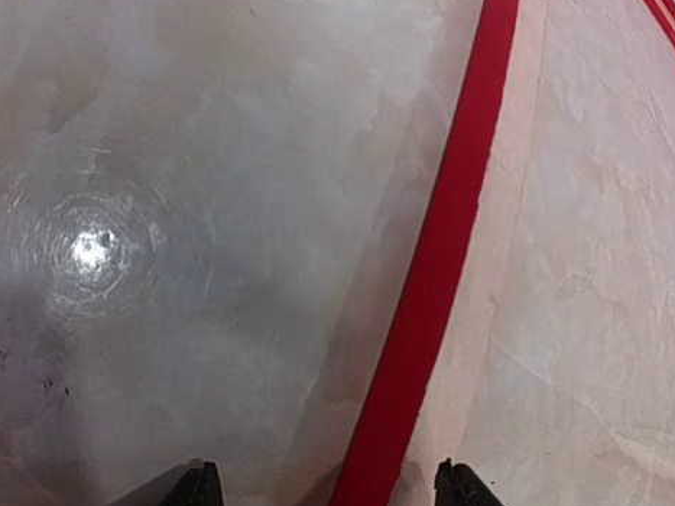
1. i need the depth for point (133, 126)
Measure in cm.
about 10.0 cm
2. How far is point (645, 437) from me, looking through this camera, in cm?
about 20.5 cm
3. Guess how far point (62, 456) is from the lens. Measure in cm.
about 8.3 cm
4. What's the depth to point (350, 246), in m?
about 0.125 m
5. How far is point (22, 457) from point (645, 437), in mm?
about 248 mm
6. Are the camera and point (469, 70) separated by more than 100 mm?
yes
